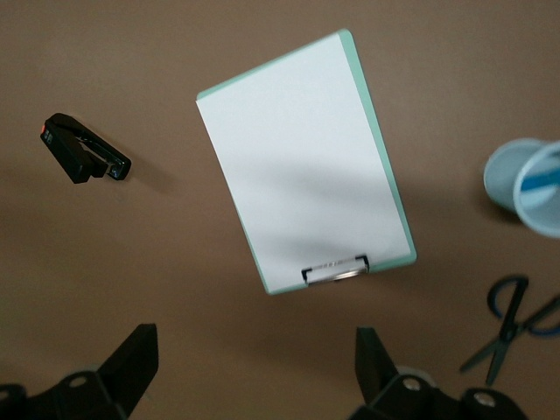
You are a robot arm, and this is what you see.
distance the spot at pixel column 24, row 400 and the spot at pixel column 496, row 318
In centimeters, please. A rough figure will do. about 50 cm
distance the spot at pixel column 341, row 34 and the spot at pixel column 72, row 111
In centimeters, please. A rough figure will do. about 42 cm
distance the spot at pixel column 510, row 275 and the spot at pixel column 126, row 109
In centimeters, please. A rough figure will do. about 58 cm
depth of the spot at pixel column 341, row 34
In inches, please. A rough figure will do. about 16 in
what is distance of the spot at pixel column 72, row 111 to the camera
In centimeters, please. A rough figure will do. about 53 cm
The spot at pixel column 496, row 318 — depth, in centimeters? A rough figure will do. about 44 cm
